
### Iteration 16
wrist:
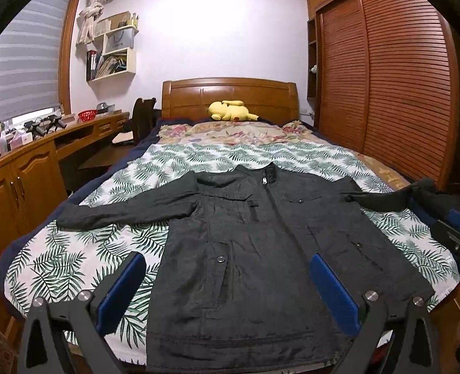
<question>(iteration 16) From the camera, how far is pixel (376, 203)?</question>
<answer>49 centimeters.</answer>

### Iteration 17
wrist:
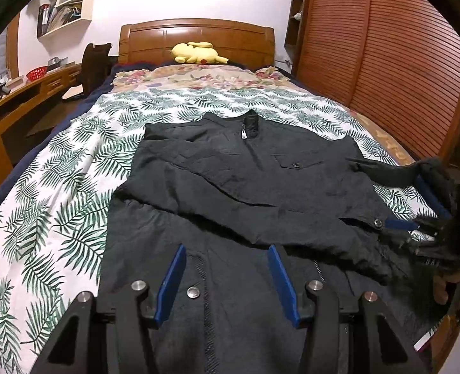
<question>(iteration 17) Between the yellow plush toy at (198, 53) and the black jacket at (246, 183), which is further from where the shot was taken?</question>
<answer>The yellow plush toy.</answer>
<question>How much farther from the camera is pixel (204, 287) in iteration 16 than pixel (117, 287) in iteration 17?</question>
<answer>10 centimeters.</answer>
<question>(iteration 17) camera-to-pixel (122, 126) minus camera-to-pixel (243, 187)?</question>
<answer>19 centimeters.</answer>
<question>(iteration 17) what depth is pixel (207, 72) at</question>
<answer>125 centimeters.</answer>
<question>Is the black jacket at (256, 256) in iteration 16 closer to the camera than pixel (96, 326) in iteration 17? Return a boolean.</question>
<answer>False</answer>
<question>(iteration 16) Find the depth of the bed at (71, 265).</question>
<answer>28 centimeters.</answer>
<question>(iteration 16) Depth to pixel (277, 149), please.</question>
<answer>111 centimeters.</answer>
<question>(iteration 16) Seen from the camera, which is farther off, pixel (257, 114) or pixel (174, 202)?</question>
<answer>Pixel (257, 114).</answer>
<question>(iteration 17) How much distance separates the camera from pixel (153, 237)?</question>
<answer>23 centimeters.</answer>
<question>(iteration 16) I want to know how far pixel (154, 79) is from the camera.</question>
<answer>182 centimeters.</answer>
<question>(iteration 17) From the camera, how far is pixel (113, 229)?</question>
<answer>23 centimeters.</answer>
